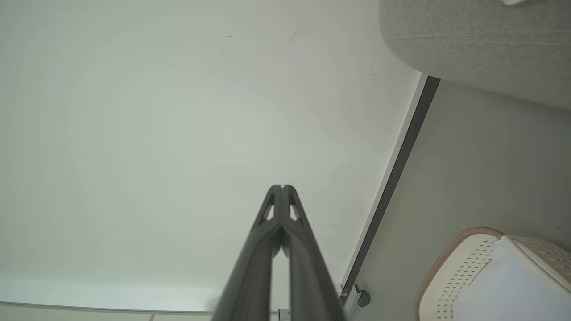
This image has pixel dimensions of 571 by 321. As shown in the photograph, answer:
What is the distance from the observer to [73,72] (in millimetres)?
539

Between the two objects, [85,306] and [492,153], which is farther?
[85,306]

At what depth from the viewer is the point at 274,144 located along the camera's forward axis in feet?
2.247

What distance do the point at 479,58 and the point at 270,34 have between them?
1.531 feet

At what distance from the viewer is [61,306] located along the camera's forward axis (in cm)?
99.2

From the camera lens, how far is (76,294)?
3.356 ft

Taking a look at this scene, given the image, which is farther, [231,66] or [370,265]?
[370,265]

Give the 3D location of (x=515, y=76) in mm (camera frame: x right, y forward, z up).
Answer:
(203, 178, 89)

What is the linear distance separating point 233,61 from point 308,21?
209 millimetres

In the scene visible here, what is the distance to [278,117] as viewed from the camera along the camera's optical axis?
2.100 ft

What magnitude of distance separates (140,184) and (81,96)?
298mm

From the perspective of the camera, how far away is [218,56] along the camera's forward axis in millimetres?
549

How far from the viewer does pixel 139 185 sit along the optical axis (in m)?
0.728

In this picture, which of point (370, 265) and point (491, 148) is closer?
point (491, 148)

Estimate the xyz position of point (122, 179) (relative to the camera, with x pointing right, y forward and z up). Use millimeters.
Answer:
(-536, 713, -7)

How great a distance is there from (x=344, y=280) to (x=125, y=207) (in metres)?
0.988

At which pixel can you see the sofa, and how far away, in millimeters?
(469, 40), 192 millimeters

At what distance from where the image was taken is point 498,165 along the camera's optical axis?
1.476 feet
